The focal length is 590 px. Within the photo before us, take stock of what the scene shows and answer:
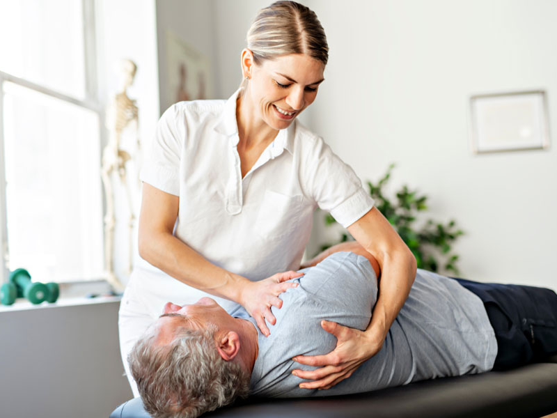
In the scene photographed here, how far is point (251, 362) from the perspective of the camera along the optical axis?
4.14ft

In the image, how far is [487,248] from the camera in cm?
417

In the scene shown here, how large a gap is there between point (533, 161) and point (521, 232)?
1.68 ft

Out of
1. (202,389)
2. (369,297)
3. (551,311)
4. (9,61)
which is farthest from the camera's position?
(9,61)

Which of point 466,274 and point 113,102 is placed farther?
point 466,274

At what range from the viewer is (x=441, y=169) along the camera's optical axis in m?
4.26

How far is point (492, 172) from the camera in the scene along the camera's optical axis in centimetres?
420

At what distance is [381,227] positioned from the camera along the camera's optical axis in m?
1.50

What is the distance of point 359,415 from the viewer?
1.08 meters

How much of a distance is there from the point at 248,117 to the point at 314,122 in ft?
9.96

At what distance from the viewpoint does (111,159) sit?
277 cm

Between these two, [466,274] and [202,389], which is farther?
[466,274]

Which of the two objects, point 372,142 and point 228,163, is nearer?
point 228,163

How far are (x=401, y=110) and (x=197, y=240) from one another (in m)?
3.14

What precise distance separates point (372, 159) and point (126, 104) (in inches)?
84.7

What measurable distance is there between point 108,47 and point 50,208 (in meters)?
0.97

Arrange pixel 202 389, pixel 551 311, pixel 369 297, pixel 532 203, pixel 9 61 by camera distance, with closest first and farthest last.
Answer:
1. pixel 202 389
2. pixel 369 297
3. pixel 551 311
4. pixel 9 61
5. pixel 532 203

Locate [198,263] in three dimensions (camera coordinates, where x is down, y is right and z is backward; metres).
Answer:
(0.14, -0.20, -1.46)

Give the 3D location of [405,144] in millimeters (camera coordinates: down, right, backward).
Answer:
(-477, 942, -4343)

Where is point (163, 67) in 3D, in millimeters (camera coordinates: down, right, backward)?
(-771, -630, -3227)

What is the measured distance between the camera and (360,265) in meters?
1.39

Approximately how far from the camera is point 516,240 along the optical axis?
4.13m

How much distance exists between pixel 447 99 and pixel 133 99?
2.43 m
